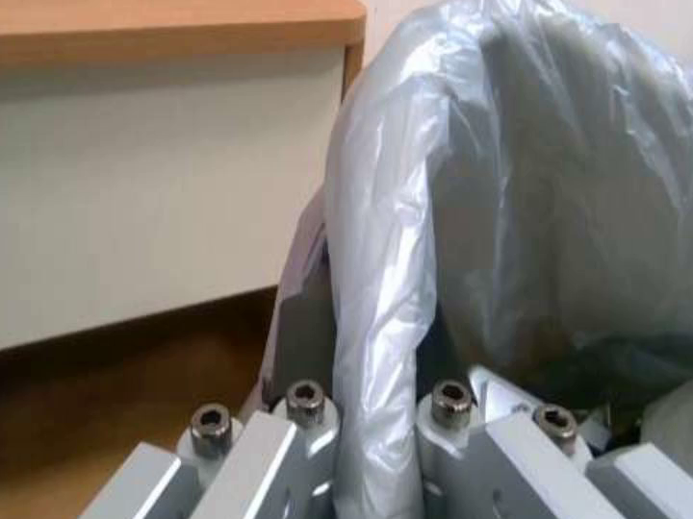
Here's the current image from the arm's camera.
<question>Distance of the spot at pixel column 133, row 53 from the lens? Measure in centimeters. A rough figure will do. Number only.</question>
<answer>24</answer>
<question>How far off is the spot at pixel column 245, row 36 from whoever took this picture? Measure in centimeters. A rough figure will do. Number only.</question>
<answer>26</answer>
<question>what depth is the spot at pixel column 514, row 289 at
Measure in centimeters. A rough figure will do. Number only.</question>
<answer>18</answer>
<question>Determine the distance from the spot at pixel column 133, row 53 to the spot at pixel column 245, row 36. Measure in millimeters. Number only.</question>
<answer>61</answer>
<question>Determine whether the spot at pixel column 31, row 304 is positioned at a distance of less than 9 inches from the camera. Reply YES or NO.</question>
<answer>NO.</answer>
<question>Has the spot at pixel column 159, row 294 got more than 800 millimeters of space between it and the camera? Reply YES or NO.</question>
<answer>NO.</answer>
